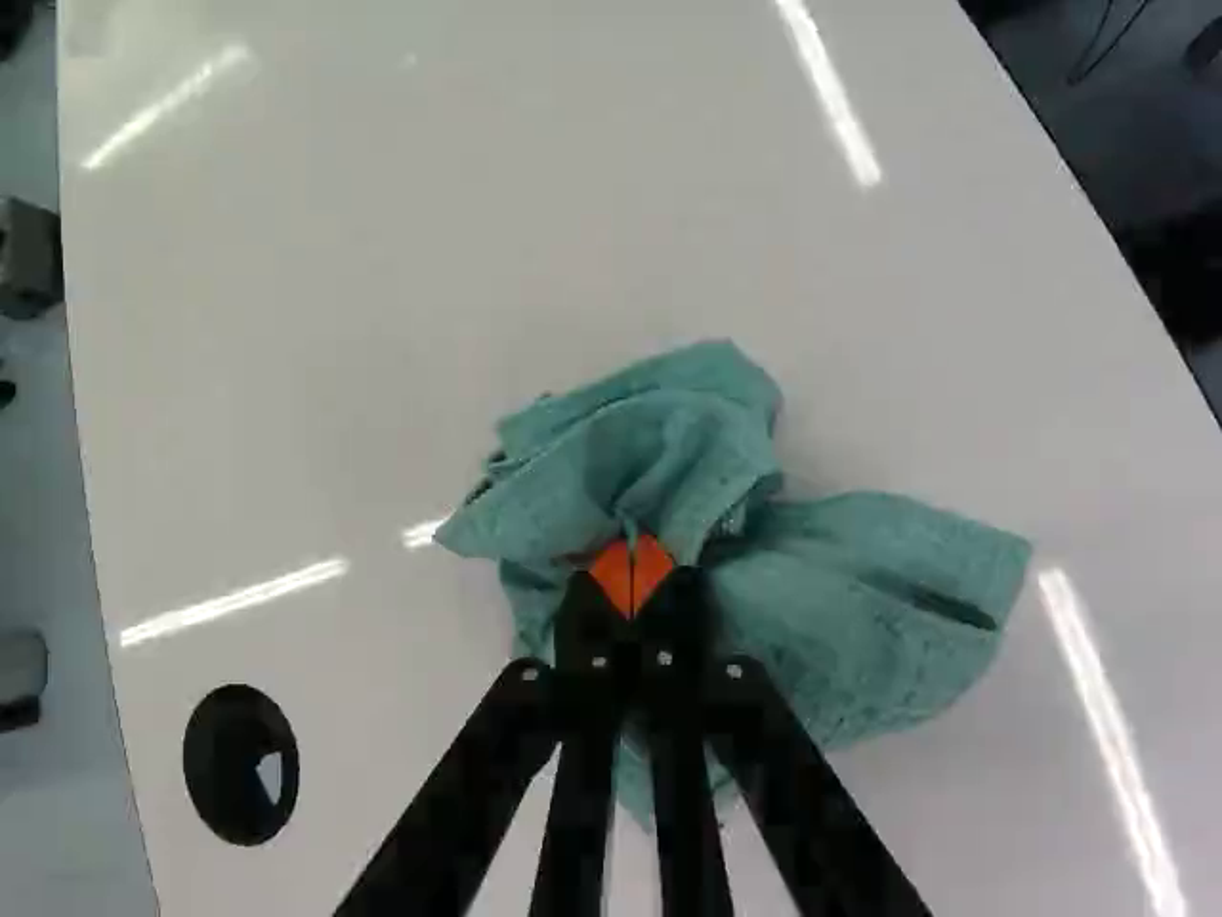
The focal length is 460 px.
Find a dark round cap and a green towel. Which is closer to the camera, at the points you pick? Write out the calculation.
Dark round cap: pixel (241, 767), depth ≈ 24.6 cm
Green towel: pixel (659, 449), depth ≈ 16.6 cm
Compare the depths: 16.6 < 24.6
Closer: green towel
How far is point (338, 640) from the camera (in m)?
0.240
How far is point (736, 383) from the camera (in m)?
0.185
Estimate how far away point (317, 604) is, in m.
0.244
